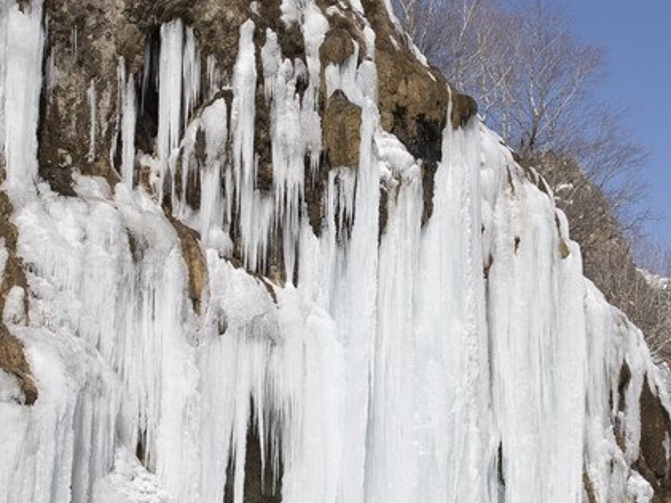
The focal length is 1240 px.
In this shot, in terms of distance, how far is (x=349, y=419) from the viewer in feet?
45.9

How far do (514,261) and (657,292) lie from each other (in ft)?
76.3

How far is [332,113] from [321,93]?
0.31 m

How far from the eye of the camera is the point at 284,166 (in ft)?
48.9

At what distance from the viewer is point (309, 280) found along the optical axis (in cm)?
1470

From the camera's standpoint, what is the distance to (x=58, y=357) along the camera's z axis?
11.6 m

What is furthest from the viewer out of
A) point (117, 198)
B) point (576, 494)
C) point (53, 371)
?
point (576, 494)

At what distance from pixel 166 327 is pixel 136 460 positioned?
4.76 ft

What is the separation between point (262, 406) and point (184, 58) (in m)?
4.20

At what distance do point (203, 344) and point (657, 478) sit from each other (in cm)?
1094

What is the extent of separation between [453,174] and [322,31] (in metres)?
2.63

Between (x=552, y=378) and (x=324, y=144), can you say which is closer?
(x=324, y=144)

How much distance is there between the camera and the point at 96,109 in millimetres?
13890

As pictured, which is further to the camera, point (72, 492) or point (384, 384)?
point (384, 384)

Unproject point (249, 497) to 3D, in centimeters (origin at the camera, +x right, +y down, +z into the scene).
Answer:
(-93, 267, 1338)

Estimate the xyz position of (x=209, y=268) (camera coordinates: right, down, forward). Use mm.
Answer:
(-1401, 189, 13807)

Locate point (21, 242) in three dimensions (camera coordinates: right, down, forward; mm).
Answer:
(-3121, -85, 12348)

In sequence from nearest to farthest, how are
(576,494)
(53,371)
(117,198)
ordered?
(53,371)
(117,198)
(576,494)

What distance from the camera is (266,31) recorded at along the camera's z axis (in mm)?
15122

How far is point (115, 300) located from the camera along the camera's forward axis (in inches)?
498

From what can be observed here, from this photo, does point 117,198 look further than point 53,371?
Yes

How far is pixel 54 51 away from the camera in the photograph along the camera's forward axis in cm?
1369

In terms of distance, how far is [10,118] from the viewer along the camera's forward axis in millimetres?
12876
